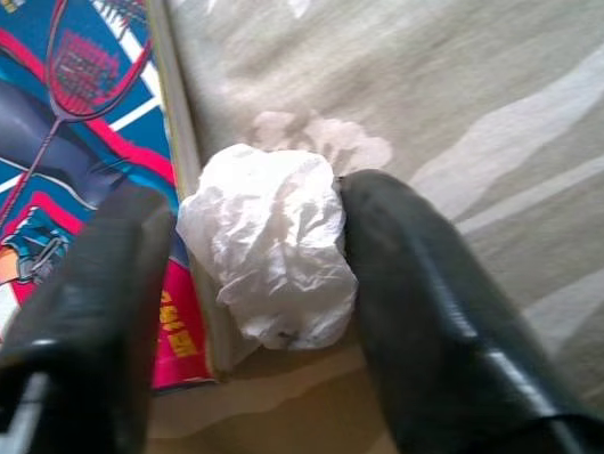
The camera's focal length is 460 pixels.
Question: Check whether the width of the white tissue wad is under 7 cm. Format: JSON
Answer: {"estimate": true}

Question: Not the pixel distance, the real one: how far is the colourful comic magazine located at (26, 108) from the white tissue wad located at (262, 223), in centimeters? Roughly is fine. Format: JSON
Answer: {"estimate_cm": 9}

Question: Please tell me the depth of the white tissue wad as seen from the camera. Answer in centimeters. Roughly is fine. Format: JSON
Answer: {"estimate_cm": 9}

